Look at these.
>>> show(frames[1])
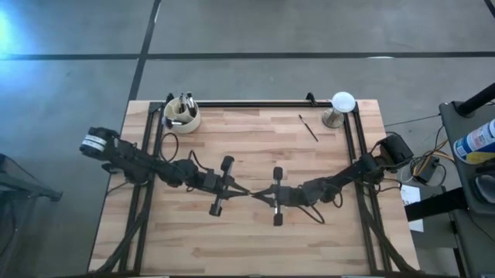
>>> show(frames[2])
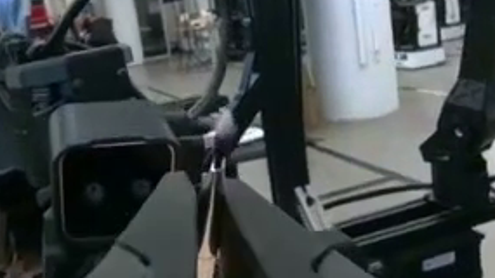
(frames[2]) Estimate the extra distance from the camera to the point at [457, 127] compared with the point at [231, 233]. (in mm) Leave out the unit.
632
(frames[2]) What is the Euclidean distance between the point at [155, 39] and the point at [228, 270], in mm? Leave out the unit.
4367
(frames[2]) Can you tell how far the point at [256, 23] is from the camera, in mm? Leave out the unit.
579
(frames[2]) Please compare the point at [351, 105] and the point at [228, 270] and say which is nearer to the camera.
point at [228, 270]
